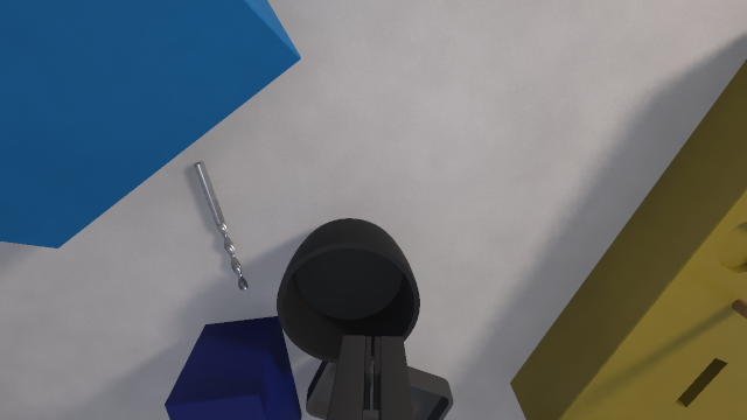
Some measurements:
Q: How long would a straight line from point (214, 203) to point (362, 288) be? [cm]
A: 7 cm
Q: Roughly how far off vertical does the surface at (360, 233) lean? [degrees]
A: 4 deg
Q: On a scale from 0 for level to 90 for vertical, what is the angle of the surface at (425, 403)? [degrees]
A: 0 deg
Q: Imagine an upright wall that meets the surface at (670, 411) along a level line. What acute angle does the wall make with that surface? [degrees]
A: 90 deg
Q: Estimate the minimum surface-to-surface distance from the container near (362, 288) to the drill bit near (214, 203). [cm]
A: 2 cm
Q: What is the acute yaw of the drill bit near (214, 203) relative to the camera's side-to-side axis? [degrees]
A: 79 deg
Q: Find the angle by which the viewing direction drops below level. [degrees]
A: 68 deg
